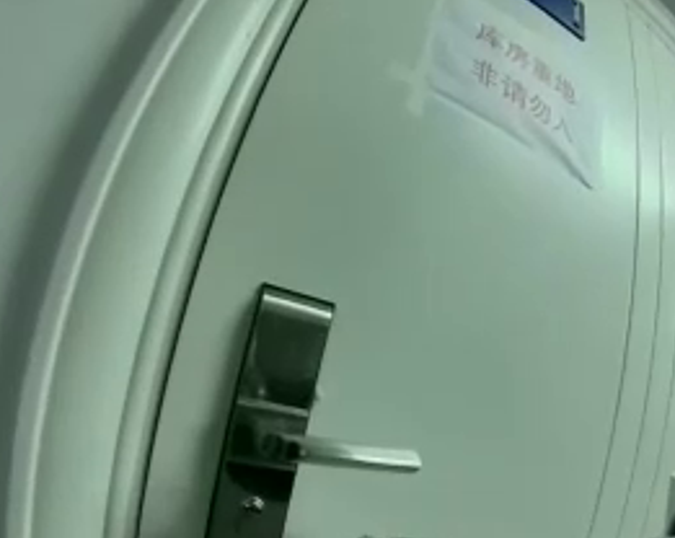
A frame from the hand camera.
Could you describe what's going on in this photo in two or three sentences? A tilted close view shows a pale, closed door with a shiny metal lever handle on a dark reflective plate. A white paper with reddish Chinese writing is stuck near the top, just below the corner of a blue sign. The whole image has a greenish tint, and the door frame curves along the left side.
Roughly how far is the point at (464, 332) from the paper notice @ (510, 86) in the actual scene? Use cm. 34.1 cm
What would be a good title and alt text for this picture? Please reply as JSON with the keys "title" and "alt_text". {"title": "Storeroom Door with Notice", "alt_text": "A tilted, green-tinted view of a pale closed door with a metal lever handle and a white paper bearing red Chinese characters."}
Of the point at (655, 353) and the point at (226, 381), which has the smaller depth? the point at (226, 381)
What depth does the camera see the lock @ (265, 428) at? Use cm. 30.7 cm
